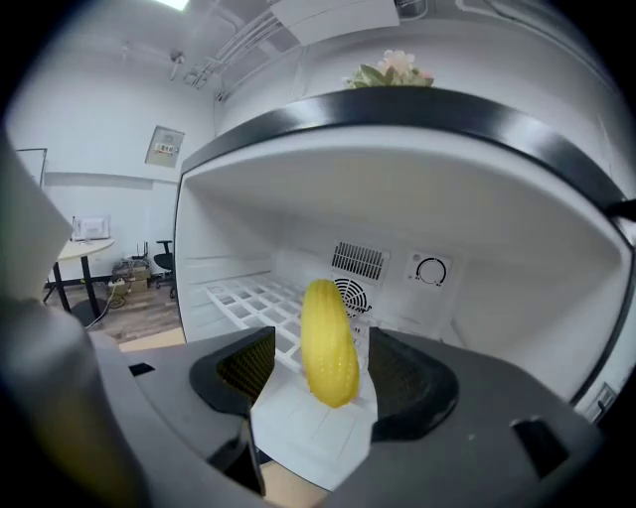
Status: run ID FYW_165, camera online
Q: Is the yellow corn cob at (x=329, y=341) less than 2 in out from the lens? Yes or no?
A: No
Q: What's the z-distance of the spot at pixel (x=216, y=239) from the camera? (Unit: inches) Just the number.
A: 8.1
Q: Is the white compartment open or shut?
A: The white compartment is open.
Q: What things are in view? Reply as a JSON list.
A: ["yellow corn cob", "gripper", "fridge compartment", "white shelf", "flowers", "table", "chair"]
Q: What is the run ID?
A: FYW_165
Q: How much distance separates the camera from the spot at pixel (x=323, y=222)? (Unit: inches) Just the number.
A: 11.1
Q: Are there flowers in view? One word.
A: Yes
